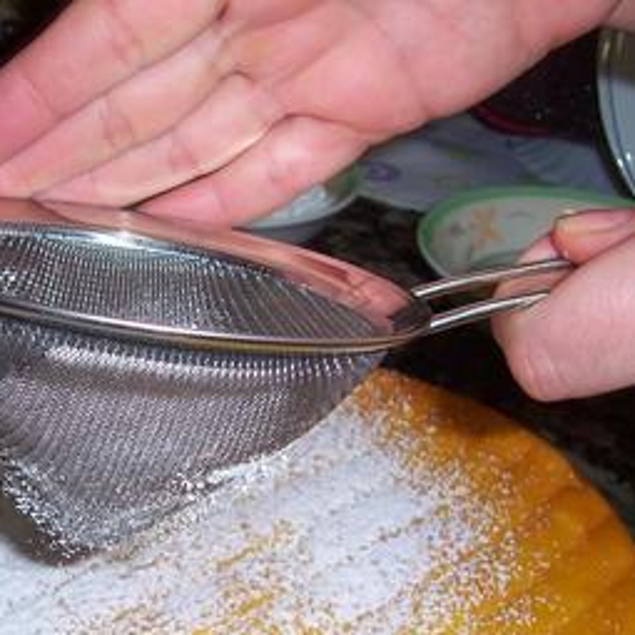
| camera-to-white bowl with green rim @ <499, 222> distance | 65.7 cm |
